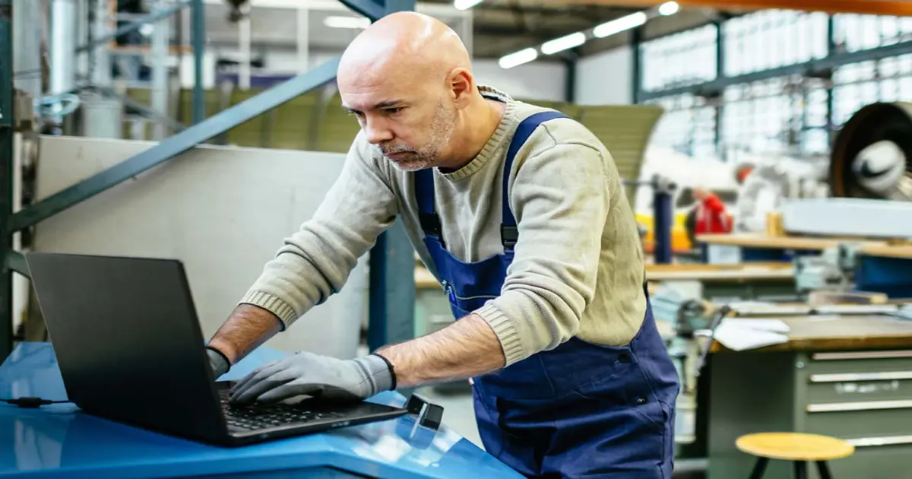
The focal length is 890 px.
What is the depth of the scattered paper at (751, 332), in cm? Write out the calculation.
Edges: (713, 335), (787, 336)
Actual size ≈ 22.4 cm
Size in the image = sqrt((787 - 713)^2 + (336 - 335)^2) = 74 px
Distance = focal length * actual size / size in the image = 890 * 22.4 / 74 = 269.4 cm
